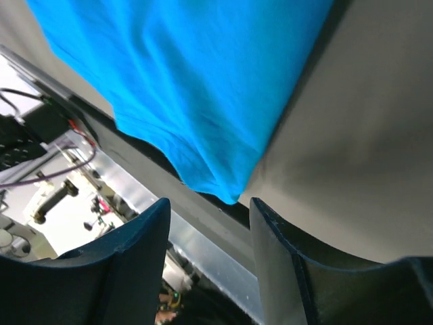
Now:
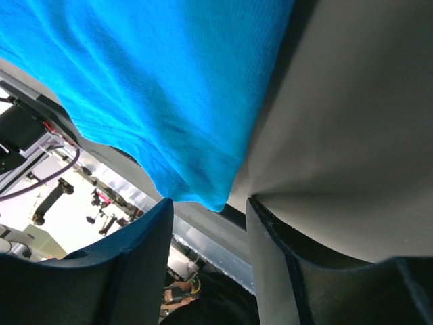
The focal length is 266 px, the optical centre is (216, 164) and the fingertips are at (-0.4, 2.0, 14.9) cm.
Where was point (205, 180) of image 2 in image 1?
[228, 170]
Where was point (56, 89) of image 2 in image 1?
[109, 85]
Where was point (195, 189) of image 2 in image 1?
[218, 178]
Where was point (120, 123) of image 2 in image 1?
[156, 119]
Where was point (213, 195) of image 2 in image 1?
[232, 185]
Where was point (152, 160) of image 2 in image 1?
[180, 154]
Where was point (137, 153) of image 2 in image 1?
[166, 147]
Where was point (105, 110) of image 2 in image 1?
[146, 106]
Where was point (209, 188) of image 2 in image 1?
[230, 178]
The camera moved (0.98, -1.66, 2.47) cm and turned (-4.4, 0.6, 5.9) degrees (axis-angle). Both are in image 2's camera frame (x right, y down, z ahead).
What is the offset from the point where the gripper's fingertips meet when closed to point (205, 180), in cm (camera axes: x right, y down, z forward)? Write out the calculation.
In image 1: (228, 170)
Lens distortion: small
With the camera's turn undone = (228, 170) rotated by (4.4, -0.6, -5.9) degrees = (225, 148)
Shift in y = 148 - 180 = -32 px
Pixels from centre = 148 - 164 = -16 px
Depth = (focal length * move down - pixels from centre * move ahead) / shift = (266 * (-1.66) - (-16) * 2.47) / (-32) = (-441.56 - (-39.52)) / (-32) = -402.04 / (-32) = 12.6 cm
Right of the camera = (x - centre x) * depth / focal length = (205 - 216) * 12.6 / 266 = -0.5 cm
Down from the camera = (y - centre y) * depth / focal length = (180 - 164) * 12.6 / 266 = 0.8 cm
From the fingertips = (right, down, depth) - fingertips = (-0.5, 0.8, 12.6) - (-0.4, 2.0, 14.9) = (-0.1, -1.2, -2.3) cm
Would the fingertips close on that exact spot? no
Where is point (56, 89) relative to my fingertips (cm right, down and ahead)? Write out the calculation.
In image 1: (109, 85)
Lens distortion: small
With the camera's turn undone = (109, 85) rotated by (4.4, -0.6, -5.9) degrees = (94, 74)
Shift in x = 94 - 56 = 38 px
Pixels from centre = 94 - 216 = -122 px
Depth = (focal length * move right - pixels from centre * move ahead) / shift = (266 * 0.98 - (-122) * 2.47) / 38 = (260.68 - (-301.34)) / 38 = 562.02 / 38 = 14.8 cm
Right of the camera ≈ -9.0 cm
Down from the camera ≈ -4.3 cm
From the fingertips = (right, down, depth) - fingertips = (-9.0, -4.3, 14.8) - (-0.4, 2.0, 14.9) = (-8.6, -6.3, -0.1) cm
Would the fingertips close on that exact spot? no
